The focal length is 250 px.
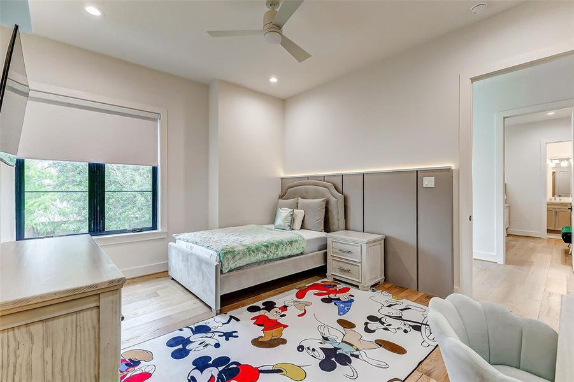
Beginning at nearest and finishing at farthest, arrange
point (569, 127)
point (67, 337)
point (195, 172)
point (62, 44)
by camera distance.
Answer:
1. point (67, 337)
2. point (62, 44)
3. point (195, 172)
4. point (569, 127)

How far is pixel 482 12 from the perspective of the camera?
2.55m

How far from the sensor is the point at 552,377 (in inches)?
40.4

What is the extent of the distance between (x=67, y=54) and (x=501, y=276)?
650 centimetres

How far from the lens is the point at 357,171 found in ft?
12.7

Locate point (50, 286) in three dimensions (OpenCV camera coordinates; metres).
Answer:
(-0.75, 0.30, 0.80)

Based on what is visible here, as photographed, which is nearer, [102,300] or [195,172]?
[102,300]

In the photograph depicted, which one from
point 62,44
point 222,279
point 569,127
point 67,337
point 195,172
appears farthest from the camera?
point 569,127

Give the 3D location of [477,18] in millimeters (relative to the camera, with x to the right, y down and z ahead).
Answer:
(1992, -1809, 2648)

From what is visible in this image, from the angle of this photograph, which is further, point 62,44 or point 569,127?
point 569,127

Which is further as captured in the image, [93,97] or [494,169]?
[494,169]

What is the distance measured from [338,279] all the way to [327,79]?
3.13 metres

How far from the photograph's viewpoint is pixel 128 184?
3697mm

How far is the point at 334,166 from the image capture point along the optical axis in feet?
13.8

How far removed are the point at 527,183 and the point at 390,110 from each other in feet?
18.6

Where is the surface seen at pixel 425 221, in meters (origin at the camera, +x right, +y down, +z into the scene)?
(1.67, 0.37, 3.06)

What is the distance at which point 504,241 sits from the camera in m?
4.28

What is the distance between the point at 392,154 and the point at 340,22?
5.72ft

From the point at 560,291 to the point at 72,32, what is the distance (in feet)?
21.2

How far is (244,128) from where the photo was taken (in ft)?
14.8

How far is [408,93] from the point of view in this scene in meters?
3.31

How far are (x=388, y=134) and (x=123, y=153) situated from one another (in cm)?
371

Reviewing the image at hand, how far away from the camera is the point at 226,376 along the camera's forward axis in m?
1.69
